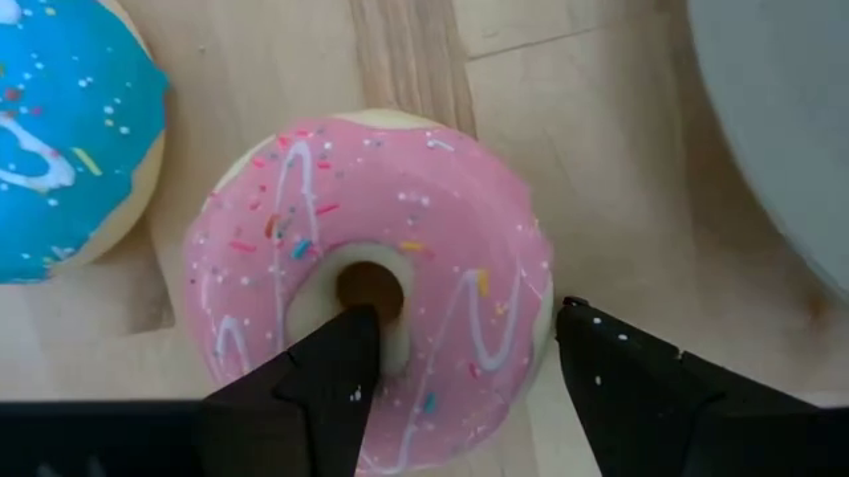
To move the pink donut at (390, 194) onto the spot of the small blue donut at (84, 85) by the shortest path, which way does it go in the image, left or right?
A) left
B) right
A)

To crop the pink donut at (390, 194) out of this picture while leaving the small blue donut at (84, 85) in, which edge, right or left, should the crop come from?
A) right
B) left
A)

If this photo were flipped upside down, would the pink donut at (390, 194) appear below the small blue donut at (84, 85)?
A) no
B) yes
A)

